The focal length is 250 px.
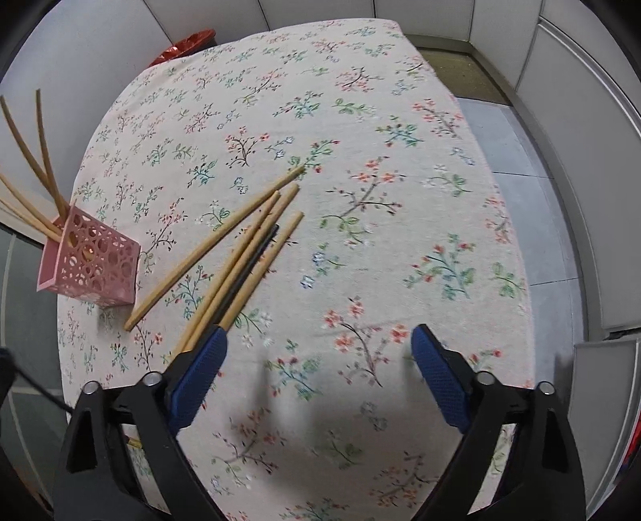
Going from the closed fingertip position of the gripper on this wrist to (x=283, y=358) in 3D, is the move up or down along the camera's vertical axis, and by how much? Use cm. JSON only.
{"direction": "down", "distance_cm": 2.9}

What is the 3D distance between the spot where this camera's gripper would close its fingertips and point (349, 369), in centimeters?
4.1

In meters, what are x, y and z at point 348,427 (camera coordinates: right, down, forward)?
(0.018, 0.108, 0.135)

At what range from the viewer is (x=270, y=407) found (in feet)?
0.486

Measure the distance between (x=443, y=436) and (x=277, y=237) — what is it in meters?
0.189

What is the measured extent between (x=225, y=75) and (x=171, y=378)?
398 mm

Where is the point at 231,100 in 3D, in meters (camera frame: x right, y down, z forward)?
(-0.113, -0.206, 0.251)

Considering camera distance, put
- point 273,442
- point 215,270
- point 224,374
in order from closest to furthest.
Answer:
point 273,442 → point 224,374 → point 215,270

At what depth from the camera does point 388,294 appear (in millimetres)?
156

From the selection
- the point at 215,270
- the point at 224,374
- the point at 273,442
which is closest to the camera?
the point at 273,442

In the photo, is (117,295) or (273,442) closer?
(273,442)

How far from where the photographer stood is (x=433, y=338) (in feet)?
0.335

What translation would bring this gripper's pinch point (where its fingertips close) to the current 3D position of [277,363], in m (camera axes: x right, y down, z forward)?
(-0.030, 0.033, 0.028)

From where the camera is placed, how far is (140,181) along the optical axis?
0.246 m

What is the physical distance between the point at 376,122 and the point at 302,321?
0.609 feet

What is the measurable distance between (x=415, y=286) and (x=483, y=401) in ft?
0.330

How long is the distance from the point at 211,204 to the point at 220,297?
0.296ft

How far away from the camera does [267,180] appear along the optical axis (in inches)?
7.94

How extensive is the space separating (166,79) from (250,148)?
1.206 ft

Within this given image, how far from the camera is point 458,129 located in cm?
18.2

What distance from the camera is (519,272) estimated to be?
0.454 feet

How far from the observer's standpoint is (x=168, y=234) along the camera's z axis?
21.1cm

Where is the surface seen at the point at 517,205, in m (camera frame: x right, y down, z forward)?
(0.480, -0.138, 0.449)

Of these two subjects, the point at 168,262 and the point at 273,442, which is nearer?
the point at 273,442

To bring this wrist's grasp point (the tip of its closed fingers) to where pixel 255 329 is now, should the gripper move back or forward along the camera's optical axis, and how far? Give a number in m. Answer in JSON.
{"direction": "forward", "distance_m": 0.037}

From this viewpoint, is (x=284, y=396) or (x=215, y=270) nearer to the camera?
(x=284, y=396)

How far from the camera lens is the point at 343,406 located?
0.140 m
